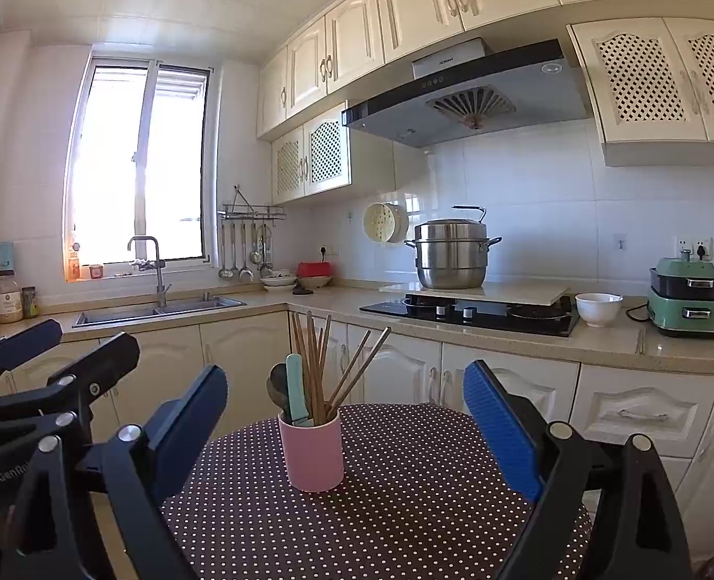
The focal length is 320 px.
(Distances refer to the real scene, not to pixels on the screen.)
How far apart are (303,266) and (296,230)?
27.9 cm

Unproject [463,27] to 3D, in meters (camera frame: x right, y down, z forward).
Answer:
(0.380, -0.895, 0.794)

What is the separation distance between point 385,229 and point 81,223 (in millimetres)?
1723

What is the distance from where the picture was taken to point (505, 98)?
0.944m

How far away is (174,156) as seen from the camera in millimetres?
1627

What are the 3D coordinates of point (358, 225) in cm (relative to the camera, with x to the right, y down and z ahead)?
(0.9, -38.9, 191.8)

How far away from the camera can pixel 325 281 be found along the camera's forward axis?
2.046m

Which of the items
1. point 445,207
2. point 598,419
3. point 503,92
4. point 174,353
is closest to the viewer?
point 598,419

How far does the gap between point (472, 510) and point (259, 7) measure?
209.1 centimetres

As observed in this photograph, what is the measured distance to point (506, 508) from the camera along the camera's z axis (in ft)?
1.002

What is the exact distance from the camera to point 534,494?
0.065 m

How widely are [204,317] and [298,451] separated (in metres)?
1.006

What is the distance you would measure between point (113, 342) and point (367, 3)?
166.0 cm

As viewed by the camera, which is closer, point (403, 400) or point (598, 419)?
point (598, 419)

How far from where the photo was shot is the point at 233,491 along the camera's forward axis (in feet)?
1.192

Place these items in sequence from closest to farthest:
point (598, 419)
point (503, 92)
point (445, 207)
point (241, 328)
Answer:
point (598, 419)
point (503, 92)
point (241, 328)
point (445, 207)

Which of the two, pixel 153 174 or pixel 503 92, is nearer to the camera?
pixel 503 92

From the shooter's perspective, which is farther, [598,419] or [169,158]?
[169,158]

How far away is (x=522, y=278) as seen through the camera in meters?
1.236

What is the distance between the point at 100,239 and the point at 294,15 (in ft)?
5.454

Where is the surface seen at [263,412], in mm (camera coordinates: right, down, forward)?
(-441, 585, 1422)

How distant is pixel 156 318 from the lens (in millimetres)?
1104

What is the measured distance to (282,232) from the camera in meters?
2.072
